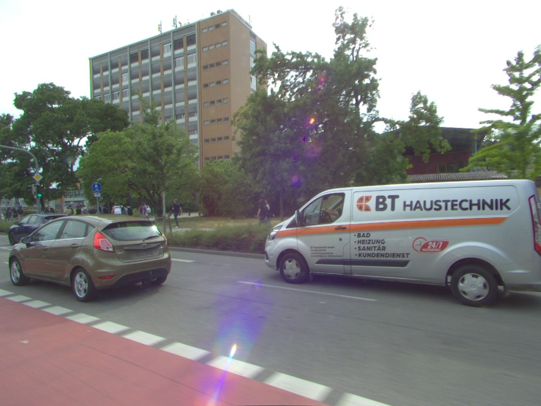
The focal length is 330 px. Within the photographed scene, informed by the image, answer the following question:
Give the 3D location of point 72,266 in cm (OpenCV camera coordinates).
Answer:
(-341, 106, 576)

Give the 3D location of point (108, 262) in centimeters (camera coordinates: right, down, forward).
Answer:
(-262, 93, 540)

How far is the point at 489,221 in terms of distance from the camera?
201 inches

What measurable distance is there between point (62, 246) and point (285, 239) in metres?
4.21

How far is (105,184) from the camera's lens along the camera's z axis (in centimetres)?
2370

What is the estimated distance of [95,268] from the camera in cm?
541

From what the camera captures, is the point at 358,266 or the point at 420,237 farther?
the point at 358,266

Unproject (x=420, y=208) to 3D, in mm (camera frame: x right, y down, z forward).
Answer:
(2580, 94, 5664)

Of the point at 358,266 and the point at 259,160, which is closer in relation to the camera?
the point at 358,266

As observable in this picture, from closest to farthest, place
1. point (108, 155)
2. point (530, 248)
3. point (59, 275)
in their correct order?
point (530, 248) → point (59, 275) → point (108, 155)

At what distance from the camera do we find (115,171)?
79.0ft

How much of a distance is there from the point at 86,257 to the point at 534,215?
7.05 meters

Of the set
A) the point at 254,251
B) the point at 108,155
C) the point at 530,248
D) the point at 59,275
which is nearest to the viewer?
the point at 530,248

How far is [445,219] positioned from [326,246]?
2.17 metres

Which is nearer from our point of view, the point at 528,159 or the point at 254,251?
the point at 254,251

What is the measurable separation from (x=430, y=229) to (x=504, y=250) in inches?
42.0

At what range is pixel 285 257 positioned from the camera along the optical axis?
7.12 metres

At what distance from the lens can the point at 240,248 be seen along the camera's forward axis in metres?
12.0

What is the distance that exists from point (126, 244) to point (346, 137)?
13991mm

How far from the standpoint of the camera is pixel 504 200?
5.01 m

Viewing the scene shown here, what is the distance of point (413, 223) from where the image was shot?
5652mm

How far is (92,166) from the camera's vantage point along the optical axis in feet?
77.7

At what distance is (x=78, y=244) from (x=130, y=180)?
22.0m
